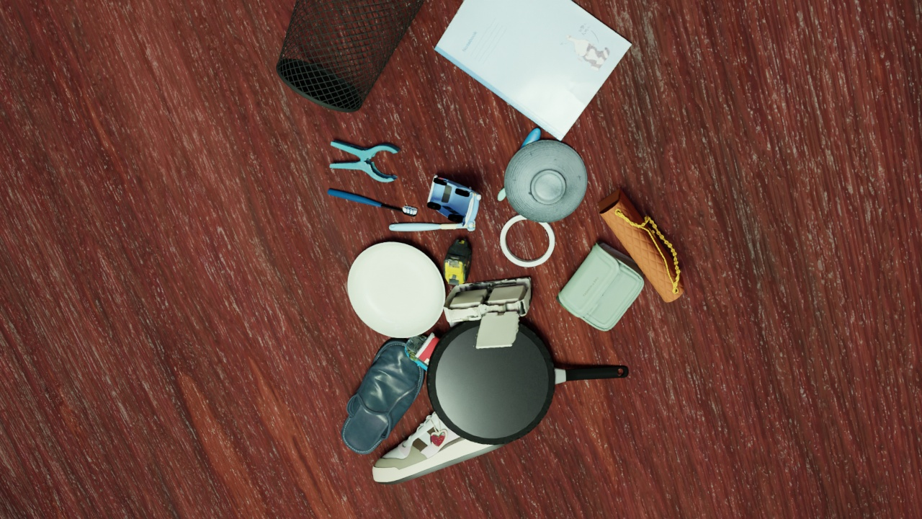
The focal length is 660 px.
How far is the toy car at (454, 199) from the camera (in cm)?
107.6
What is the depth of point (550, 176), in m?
1.030
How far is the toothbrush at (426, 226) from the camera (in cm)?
115.6
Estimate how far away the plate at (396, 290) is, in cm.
119.7
